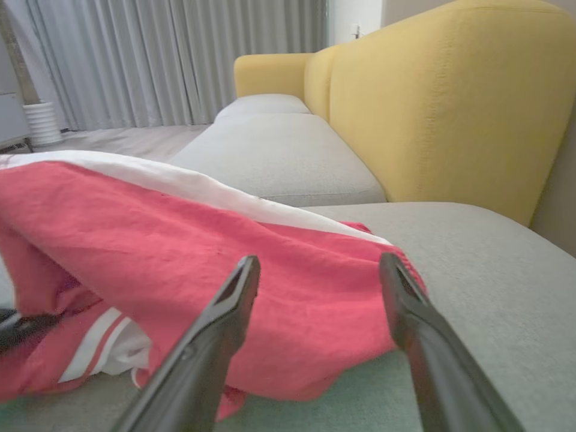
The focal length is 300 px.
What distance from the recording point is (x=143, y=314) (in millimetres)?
153

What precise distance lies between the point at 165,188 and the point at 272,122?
106.5cm

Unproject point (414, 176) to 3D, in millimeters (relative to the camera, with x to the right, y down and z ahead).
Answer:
(259, -81, 590)

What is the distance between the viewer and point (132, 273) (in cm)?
15.2

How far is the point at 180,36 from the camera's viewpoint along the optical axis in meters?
3.255

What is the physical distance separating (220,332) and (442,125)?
57.5cm

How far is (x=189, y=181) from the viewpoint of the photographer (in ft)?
0.711

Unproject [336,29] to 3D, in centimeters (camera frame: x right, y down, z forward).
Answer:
(44.0, -166.0, 271.8)

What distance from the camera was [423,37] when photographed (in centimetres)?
54.8

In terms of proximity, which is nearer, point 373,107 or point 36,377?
point 36,377

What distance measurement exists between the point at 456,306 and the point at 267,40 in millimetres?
3637

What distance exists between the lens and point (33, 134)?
2793 millimetres

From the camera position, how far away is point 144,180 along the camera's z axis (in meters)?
0.203

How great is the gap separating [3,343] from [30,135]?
3.192m

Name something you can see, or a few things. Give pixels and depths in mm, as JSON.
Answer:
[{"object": "garment", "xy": [170, 258], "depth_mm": 160}, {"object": "grey sofa seat", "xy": [500, 288], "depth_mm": 257}, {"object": "yellow backrest", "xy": [452, 102], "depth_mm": 506}]

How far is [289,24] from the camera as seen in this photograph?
3.244 m

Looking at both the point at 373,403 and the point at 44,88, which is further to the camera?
the point at 44,88

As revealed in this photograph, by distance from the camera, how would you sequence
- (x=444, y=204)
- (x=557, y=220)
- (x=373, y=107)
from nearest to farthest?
1. (x=444, y=204)
2. (x=557, y=220)
3. (x=373, y=107)
